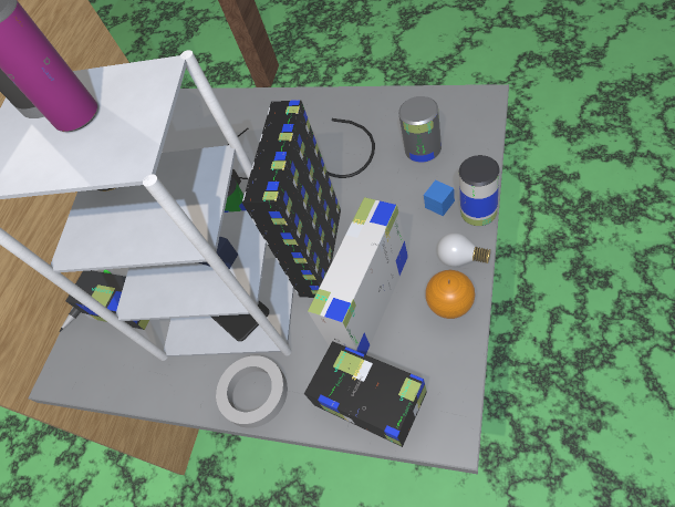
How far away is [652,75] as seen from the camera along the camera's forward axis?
83.24 inches

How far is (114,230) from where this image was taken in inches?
28.74

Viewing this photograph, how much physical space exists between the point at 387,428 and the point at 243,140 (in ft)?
2.43

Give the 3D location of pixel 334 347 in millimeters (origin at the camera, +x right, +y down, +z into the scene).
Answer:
(-4, 145, 834)

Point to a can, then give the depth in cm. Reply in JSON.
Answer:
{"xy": [479, 189], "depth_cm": 87.6}

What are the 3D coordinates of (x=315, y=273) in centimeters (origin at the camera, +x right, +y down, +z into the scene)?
(-3.5, 3.4, 90.1)

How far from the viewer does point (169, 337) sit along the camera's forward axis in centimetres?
98.1

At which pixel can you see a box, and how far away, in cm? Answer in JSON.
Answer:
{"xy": [293, 197], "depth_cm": 79.5}

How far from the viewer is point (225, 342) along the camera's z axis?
0.95 metres

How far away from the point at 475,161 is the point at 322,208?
270 millimetres

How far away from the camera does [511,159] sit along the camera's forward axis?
2047 mm

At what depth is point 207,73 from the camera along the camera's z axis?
2740 millimetres

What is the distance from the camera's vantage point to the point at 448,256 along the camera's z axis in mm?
896

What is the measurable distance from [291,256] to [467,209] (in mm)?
323

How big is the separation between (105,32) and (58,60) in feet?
2.65

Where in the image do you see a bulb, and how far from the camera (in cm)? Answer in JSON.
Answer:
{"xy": [460, 250], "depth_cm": 89.0}

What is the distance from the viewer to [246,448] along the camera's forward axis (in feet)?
5.52

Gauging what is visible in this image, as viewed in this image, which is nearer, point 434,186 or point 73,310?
point 434,186
